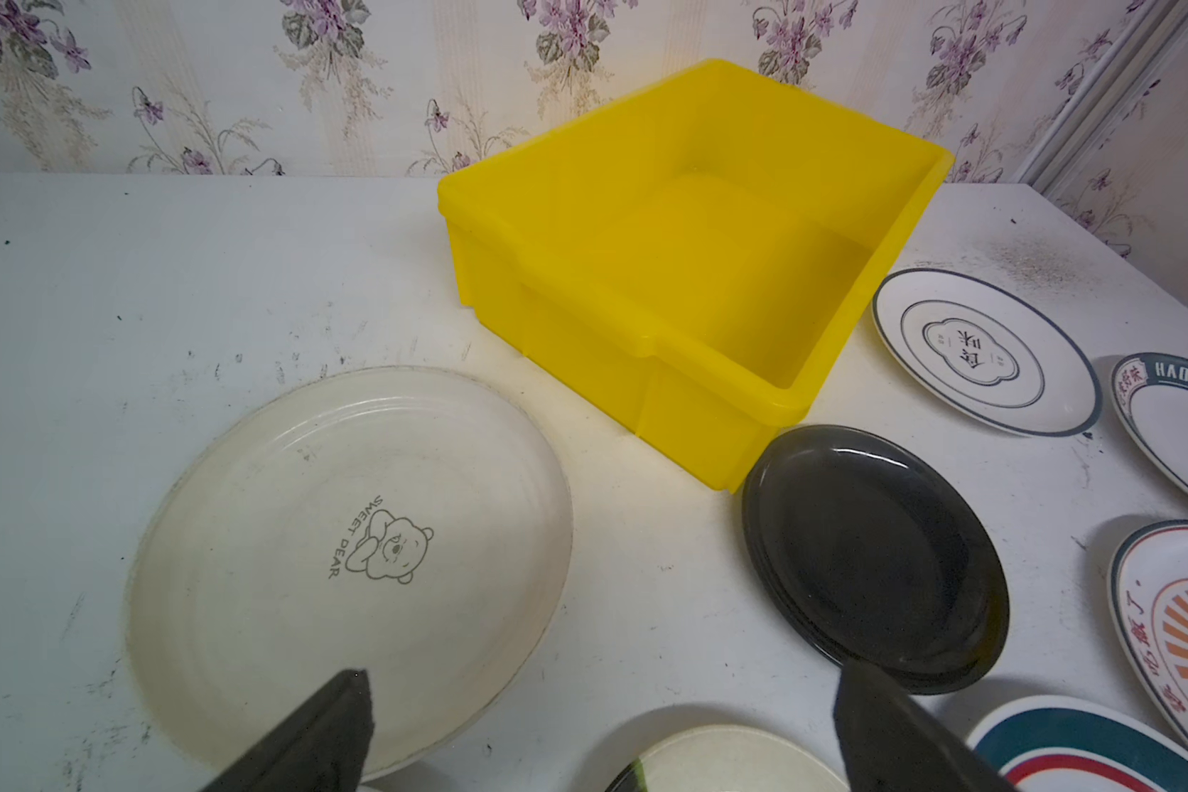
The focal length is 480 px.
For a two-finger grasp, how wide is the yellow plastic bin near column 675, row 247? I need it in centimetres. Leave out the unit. 24.1
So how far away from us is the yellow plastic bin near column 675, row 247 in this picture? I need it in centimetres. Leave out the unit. 44.4
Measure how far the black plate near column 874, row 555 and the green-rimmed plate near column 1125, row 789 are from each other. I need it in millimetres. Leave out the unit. 138
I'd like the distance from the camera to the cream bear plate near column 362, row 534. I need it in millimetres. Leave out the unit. 257
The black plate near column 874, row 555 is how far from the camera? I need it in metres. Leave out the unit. 0.287
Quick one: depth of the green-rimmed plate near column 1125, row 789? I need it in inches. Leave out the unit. 9.0
